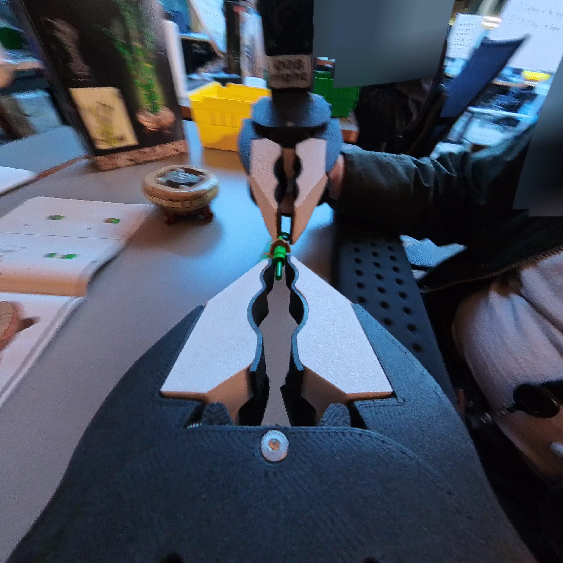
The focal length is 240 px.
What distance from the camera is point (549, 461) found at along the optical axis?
23.0 cm

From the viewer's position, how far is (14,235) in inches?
11.46

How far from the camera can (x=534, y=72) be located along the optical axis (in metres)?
2.853

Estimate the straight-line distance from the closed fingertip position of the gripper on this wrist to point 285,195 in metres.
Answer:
0.132

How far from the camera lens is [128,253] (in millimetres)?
297

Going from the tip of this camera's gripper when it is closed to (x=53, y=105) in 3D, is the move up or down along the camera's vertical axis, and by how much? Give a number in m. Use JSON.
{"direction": "up", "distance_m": 1.341}

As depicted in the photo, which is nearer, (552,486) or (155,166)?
(552,486)

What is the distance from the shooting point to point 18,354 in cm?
19.5

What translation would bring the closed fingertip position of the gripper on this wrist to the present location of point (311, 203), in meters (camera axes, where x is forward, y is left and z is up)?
(0.031, -0.024, 0.047)

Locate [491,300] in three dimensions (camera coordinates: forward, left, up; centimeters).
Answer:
(31.0, -27.6, -2.4)

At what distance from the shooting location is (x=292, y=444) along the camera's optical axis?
0.166 feet

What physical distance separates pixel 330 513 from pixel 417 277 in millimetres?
510

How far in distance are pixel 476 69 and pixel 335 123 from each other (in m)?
1.284

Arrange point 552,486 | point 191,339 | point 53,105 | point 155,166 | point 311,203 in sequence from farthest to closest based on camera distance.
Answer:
1. point 53,105
2. point 155,166
3. point 552,486
4. point 311,203
5. point 191,339

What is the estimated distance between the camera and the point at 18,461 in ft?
0.494

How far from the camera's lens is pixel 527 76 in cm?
295.2

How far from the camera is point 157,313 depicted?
23.8 centimetres

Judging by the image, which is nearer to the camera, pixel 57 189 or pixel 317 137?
pixel 317 137

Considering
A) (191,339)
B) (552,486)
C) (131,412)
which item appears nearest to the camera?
(131,412)

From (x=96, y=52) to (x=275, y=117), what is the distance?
374mm

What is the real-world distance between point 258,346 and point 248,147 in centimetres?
18.6

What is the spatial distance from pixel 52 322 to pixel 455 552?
29.7 centimetres

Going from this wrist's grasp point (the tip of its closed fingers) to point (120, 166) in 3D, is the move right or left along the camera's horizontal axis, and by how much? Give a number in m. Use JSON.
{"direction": "left", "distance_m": 0.311}

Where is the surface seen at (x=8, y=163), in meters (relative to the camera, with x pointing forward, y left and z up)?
(0.435, 0.502, 0.217)

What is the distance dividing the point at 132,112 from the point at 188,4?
6884mm

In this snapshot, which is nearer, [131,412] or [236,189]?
[131,412]

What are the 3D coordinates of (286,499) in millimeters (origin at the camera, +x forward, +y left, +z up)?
(43, -1, -40)
